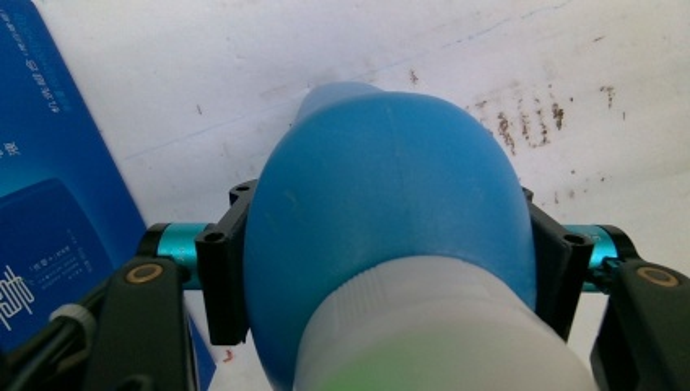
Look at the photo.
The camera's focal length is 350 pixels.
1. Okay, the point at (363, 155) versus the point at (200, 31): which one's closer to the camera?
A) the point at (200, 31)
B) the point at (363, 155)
B) the point at (363, 155)
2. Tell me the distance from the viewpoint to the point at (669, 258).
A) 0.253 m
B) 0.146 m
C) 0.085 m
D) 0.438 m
A) 0.253 m
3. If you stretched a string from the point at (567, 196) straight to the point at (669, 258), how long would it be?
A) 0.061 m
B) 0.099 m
B) 0.099 m
